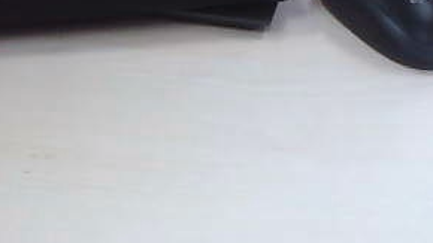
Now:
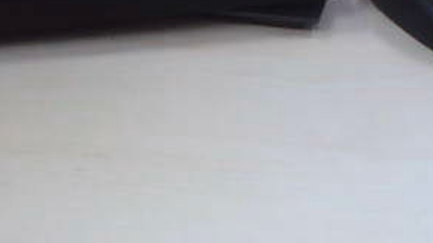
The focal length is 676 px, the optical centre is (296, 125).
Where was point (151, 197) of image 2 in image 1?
[102, 199]
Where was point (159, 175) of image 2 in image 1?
[110, 177]
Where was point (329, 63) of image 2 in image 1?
[281, 65]
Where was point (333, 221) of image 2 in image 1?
[284, 223]
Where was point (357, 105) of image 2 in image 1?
[308, 107]
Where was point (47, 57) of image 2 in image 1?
out of view
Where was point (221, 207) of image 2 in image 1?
[173, 210]
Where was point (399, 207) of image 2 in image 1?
[348, 209]
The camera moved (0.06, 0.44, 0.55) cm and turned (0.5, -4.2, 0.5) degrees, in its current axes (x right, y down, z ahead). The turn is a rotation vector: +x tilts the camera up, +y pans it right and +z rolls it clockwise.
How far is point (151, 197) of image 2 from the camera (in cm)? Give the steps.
In image 1: (102, 199)
Lens distortion: small
Corrected for the turn = (102, 199) rotated by (-0.5, 4.2, -0.5) degrees = (155, 205)
Parallax in y = 205 - 197 = 8 px, too small to triangulate
Depth: about 29.9 cm
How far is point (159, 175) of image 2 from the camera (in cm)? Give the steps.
In image 1: (110, 177)
Lens distortion: small
Corrected for the turn = (110, 177) rotated by (-0.5, 4.2, -0.5) degrees = (163, 183)
Parallax in y = 183 - 175 = 8 px, too small to triangulate
Depth: about 31.1 cm
